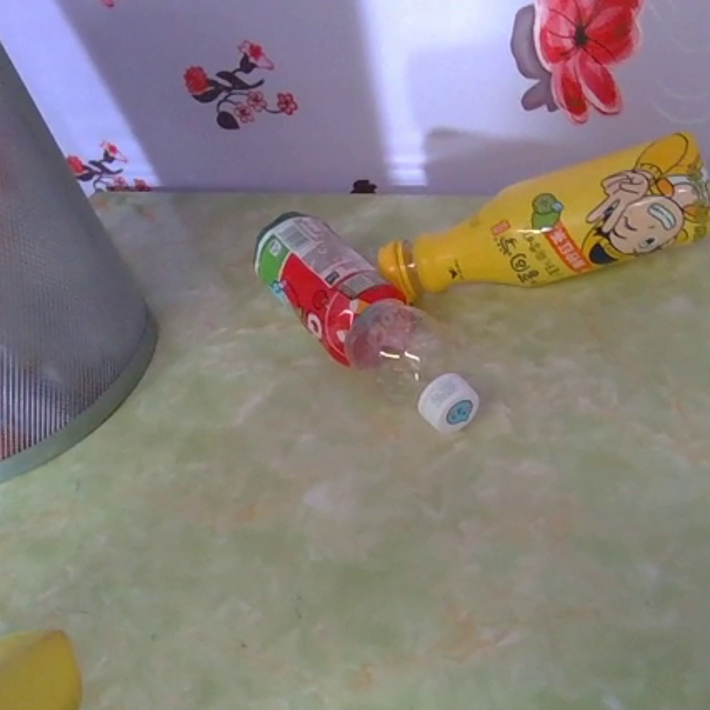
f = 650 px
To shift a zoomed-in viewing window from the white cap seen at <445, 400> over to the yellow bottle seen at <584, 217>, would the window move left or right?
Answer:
right
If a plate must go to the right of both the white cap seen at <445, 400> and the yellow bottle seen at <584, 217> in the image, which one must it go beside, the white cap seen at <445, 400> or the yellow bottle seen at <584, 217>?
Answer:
the yellow bottle
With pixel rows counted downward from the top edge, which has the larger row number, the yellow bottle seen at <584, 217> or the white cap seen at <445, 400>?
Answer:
the white cap
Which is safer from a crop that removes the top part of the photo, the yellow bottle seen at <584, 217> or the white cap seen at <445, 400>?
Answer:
the white cap
